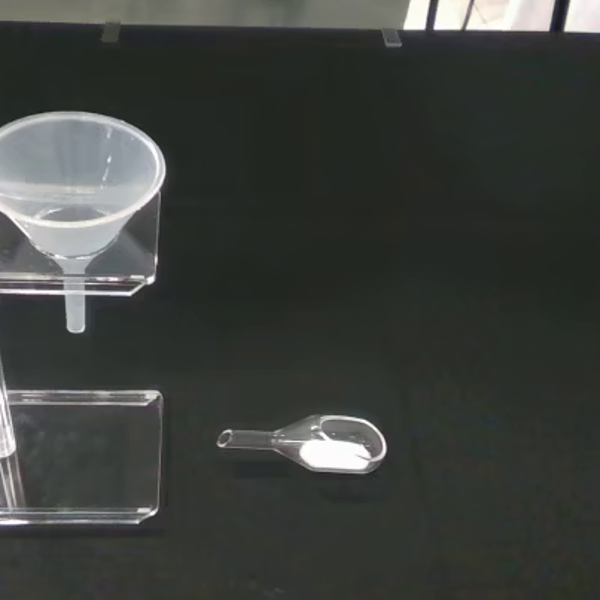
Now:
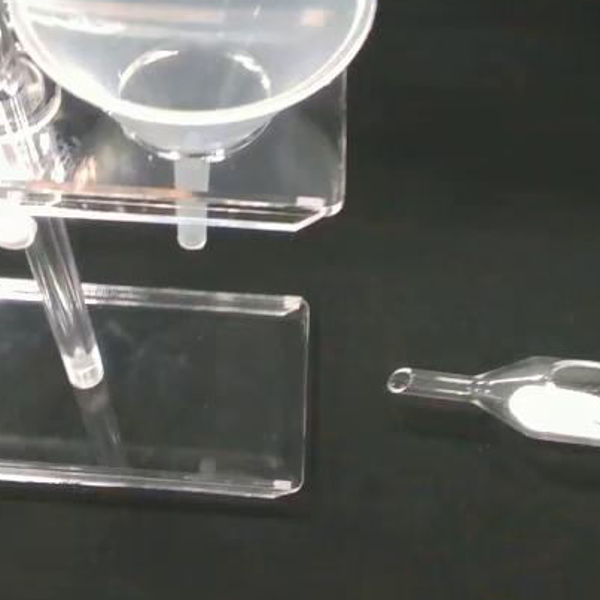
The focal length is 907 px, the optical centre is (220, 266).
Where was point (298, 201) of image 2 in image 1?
[131, 277]
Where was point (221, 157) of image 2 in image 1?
[88, 257]
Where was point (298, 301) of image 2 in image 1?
[155, 393]
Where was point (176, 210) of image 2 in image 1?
[64, 286]
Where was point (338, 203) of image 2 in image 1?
[152, 276]
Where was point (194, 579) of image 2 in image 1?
[81, 577]
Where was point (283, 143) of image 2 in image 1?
[123, 251]
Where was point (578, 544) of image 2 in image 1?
[345, 537]
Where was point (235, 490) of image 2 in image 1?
[111, 519]
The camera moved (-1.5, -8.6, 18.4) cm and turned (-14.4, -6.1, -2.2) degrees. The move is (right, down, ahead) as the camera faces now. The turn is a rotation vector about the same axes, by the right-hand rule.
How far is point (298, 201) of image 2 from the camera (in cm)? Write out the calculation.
Same point in image 1: (131, 277)
Lens distortion: small
Corrected for the turn = (131, 277) rotated by (14.4, 6.1, 2.2) degrees = (231, 43)
Disparity in y = 43 - 201 = -158 px
Pixels from centre = 43 - 266 = -223 px
Depth = (focal length * move down - pixels from centre * move ahead) / disparity = (907 * (-8.6) - (-223) * 18.4) / (-158) = (-7800.2 - (-4103.2)) / (-158) = -3697 / (-158) = 23.4 cm
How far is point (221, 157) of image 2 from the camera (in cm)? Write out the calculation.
Same point in image 1: (88, 257)
Lens distortion: small
Corrected for the turn = (88, 257) rotated by (14.4, 6.1, 2.2) degrees = (188, 21)
Disparity in y = 21 - 157 = -136 px
Pixels from centre = 21 - 266 = -245 px
Depth = (focal length * move down - pixels from centre * move ahead) / disparity = (907 * (-8.6) - (-245) * 18.4) / (-136) = (-7800.2 - (-4508)) / (-136) = -3292.2 / (-136) = 24.2 cm
